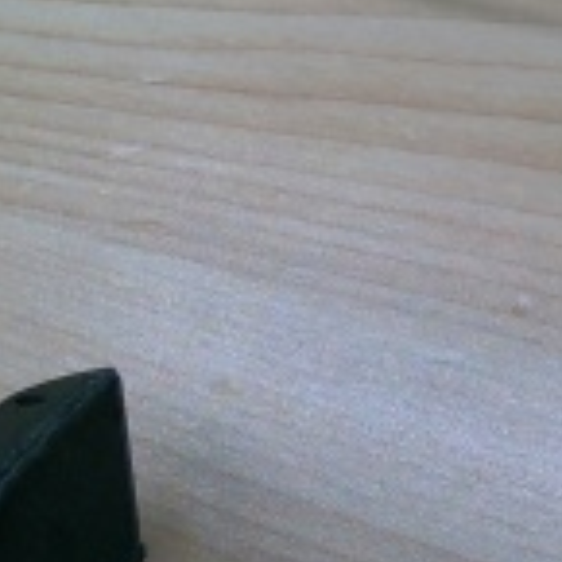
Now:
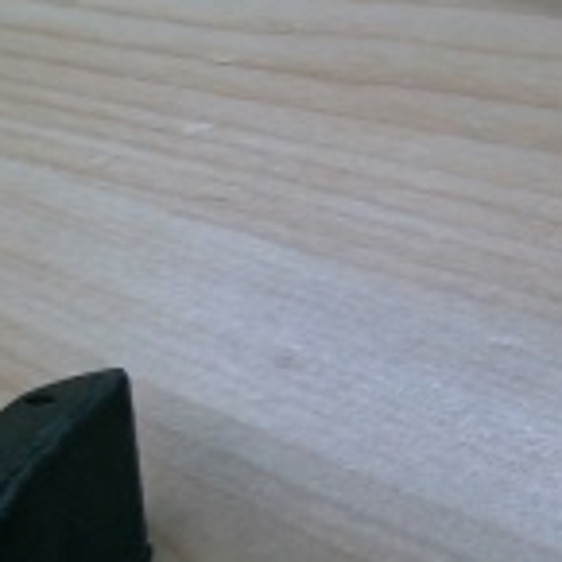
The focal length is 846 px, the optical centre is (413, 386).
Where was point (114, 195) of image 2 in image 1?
[43, 224]
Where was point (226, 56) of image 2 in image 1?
[155, 75]
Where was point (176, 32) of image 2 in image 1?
[103, 53]
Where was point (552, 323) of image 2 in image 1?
[493, 335]
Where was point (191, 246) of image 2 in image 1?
[124, 272]
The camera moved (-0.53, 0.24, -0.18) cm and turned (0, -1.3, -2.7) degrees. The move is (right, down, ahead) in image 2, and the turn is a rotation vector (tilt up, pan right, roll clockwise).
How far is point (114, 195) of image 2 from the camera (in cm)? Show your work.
Same point in image 1: (43, 224)
Lens distortion: small
With the camera's turn undone = (43, 224) rotated by (0, 1.3, 2.7) degrees = (74, 209)
Shift in x = 74 - 114 = -40 px
Pixels from centre = 74 - 413 = -339 px
Depth = (focal length * move right - pixels from centre * move ahead) / shift = (846 * (-0.53) - (-339) * (-0.18)) / (-40) = (-448.38 - 61.02) / (-40) = -509.4 / (-40) = 12.7 cm
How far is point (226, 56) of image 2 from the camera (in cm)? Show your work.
Same point in image 1: (155, 75)
Lens distortion: small
With the camera's turn undone = (155, 75) rotated by (0, 1.3, 2.7) degrees = (191, 66)
Shift in x = 191 - 226 = -35 px
Pixels from centre = 191 - 413 = -222 px
Depth = (focal length * move right - pixels from centre * move ahead) / shift = (846 * (-0.53) - (-222) * (-0.18)) / (-35) = (-448.38 - 39.96) / (-35) = -488.34 / (-35) = 14.0 cm
